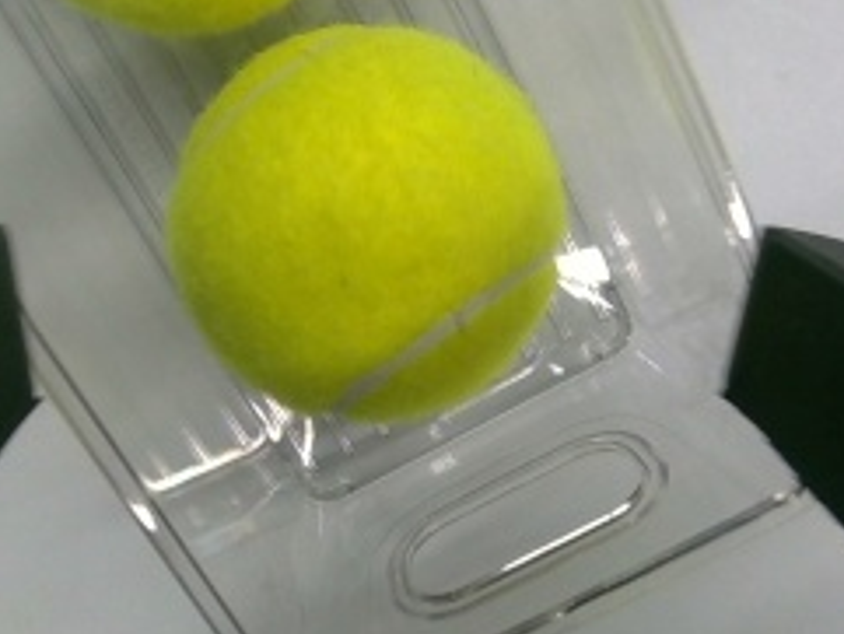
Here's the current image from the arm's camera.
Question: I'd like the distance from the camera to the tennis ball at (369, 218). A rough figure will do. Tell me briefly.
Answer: Seen from the camera, the tennis ball at (369, 218) lies at a depth of 109mm.

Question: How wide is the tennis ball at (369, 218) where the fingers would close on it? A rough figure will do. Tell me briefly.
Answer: The tennis ball at (369, 218) is approximately 64mm in width.

